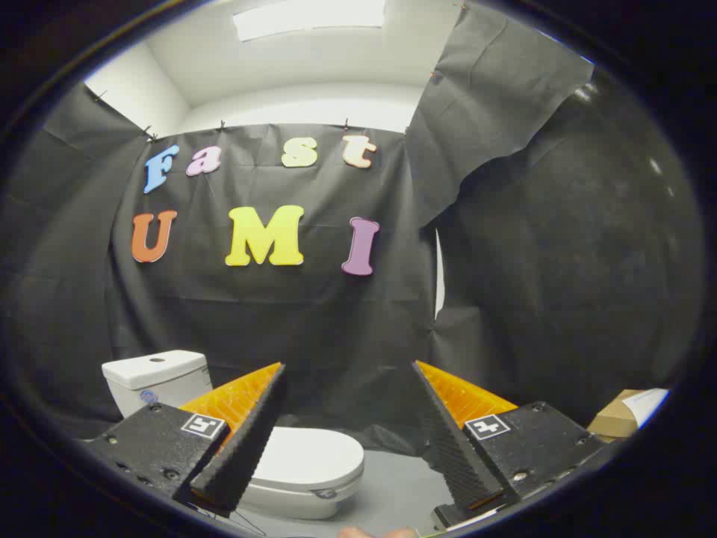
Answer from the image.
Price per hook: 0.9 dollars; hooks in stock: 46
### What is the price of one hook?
0.9 dollars

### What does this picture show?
A fisheye view from a gripper with two orange and black fingers, facing a white toilet in front of black sheeting decorated with colourful letters.

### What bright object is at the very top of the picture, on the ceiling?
A ceiling light

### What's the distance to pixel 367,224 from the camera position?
roughly 1.223 m

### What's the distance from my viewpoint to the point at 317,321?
roughly 1.112 m

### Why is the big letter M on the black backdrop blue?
The M is actually yellow, not blue.

